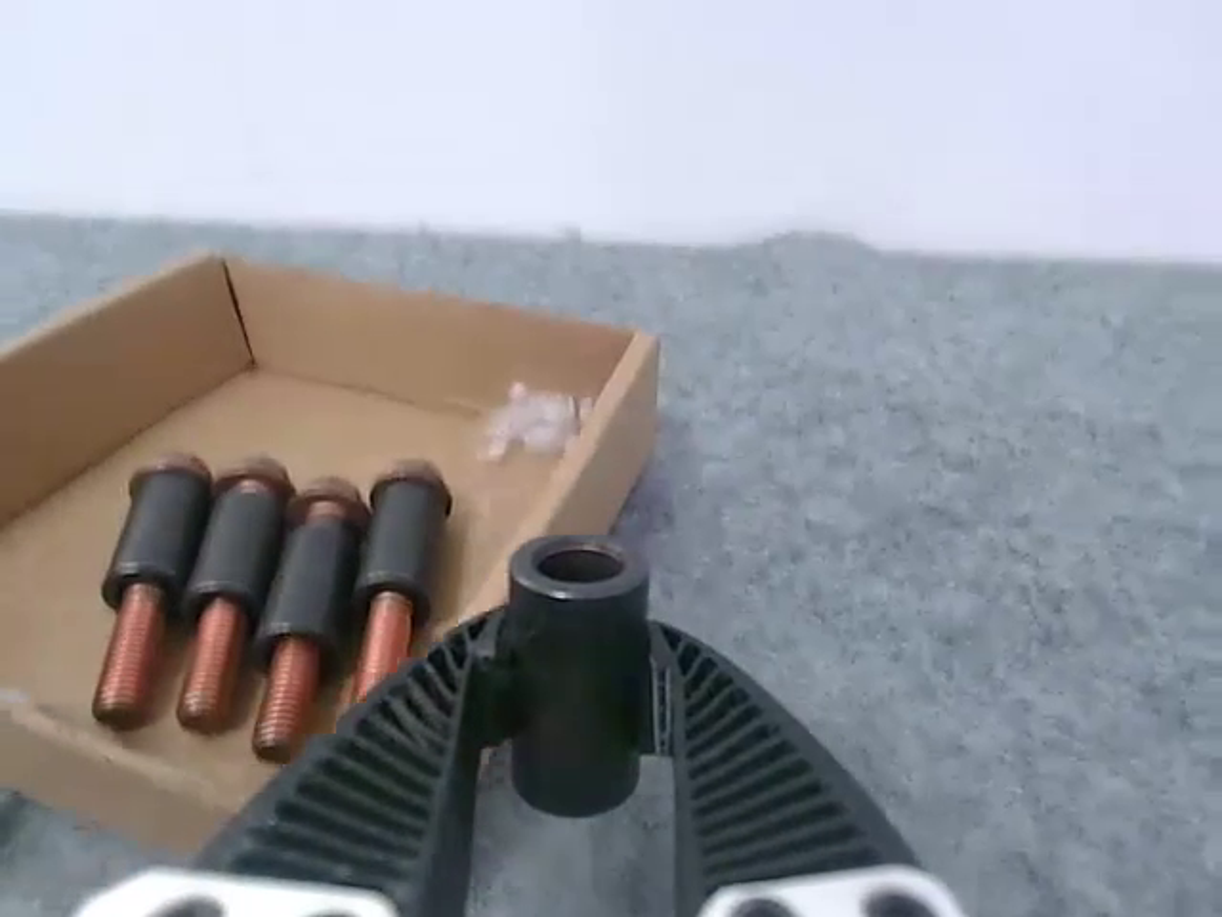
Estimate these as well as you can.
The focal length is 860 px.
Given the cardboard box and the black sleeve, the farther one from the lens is the cardboard box.
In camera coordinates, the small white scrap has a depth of 255 mm.
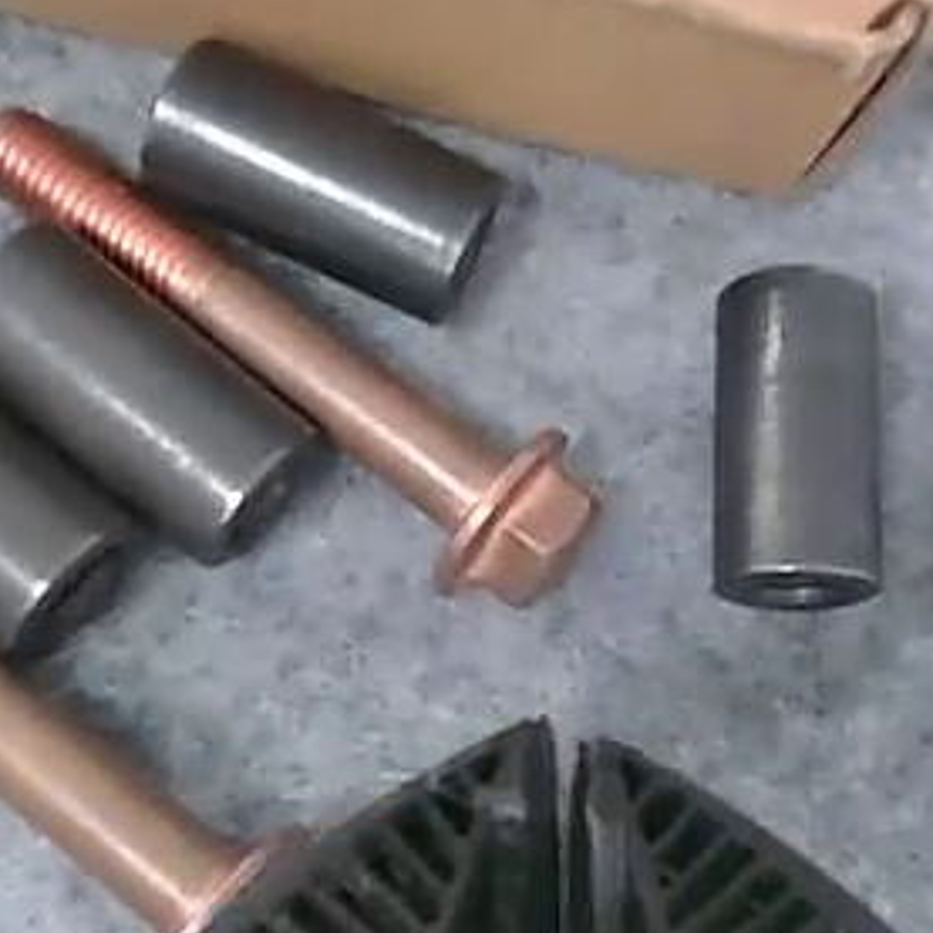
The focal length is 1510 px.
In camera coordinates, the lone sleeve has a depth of 161 mm.
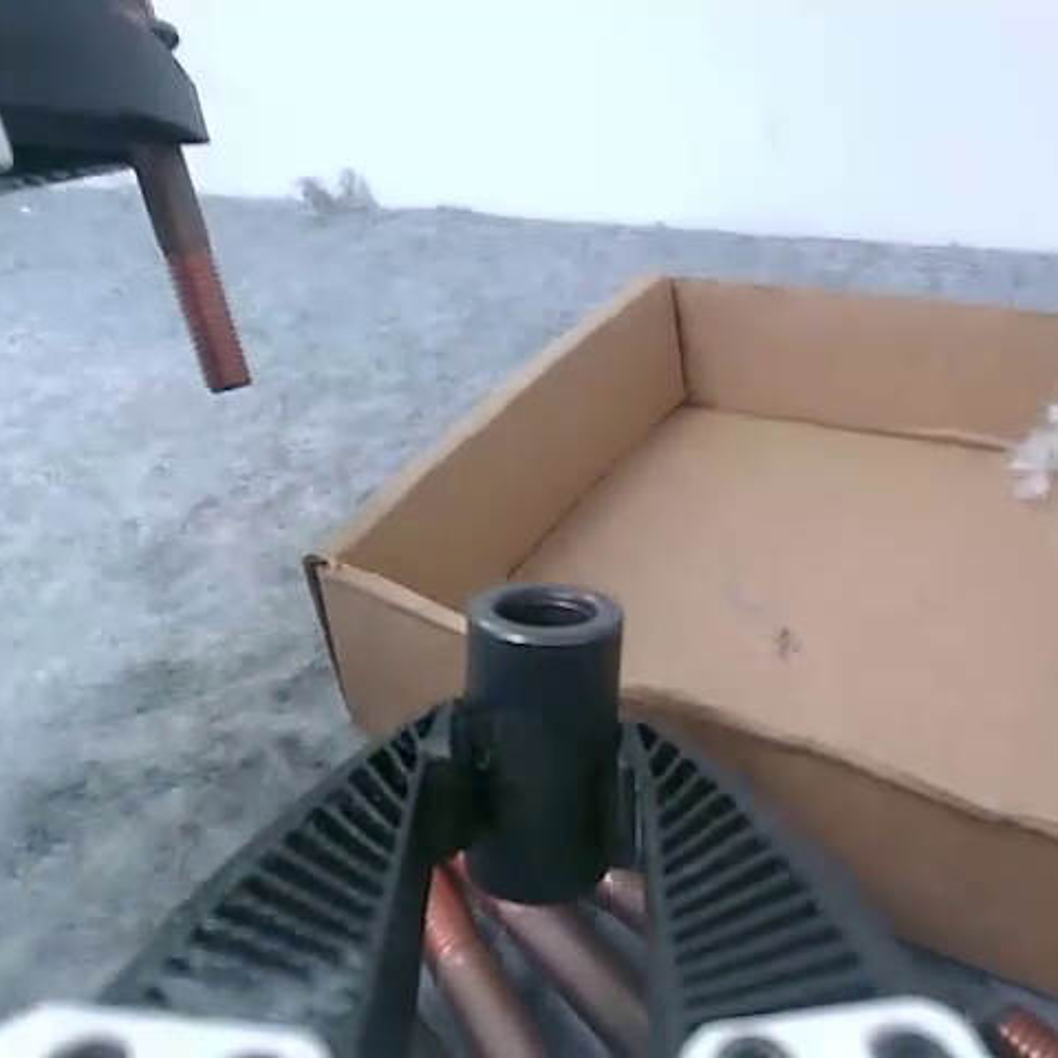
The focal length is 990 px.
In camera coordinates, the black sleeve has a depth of 112 mm.
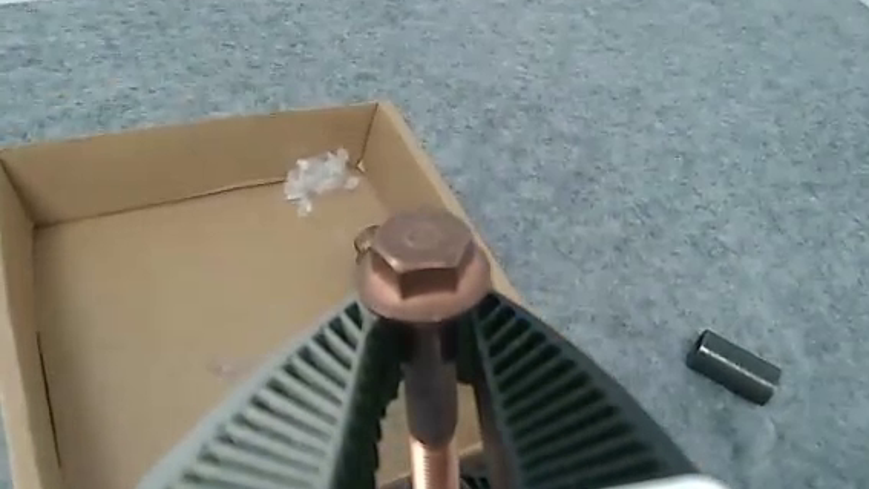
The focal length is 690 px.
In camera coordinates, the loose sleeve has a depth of 287 mm.
